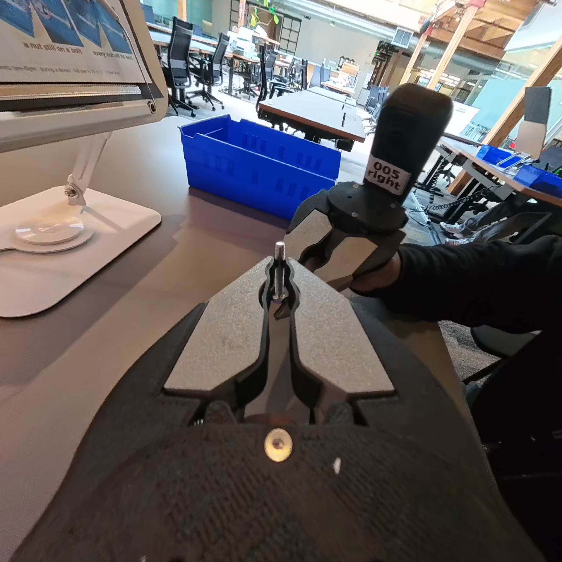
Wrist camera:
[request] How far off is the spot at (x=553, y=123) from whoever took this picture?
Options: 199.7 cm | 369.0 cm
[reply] 369.0 cm
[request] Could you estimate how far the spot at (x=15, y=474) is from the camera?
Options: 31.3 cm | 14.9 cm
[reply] 14.9 cm
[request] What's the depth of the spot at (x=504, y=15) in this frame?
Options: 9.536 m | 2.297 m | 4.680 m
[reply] 4.680 m
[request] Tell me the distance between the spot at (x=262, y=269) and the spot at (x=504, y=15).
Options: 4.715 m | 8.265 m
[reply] 8.265 m
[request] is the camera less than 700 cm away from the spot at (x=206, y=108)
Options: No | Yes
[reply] Yes
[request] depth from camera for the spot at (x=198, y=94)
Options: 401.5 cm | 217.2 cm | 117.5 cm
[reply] 401.5 cm
